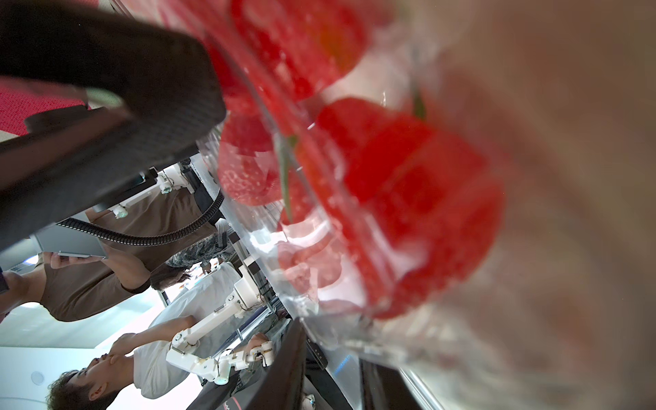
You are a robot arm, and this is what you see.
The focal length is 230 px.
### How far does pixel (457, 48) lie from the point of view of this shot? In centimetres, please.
roughly 4 centimetres

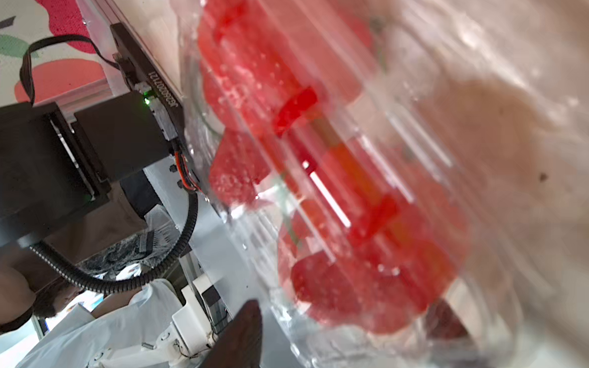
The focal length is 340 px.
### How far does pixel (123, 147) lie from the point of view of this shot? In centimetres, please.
roughly 28 centimetres

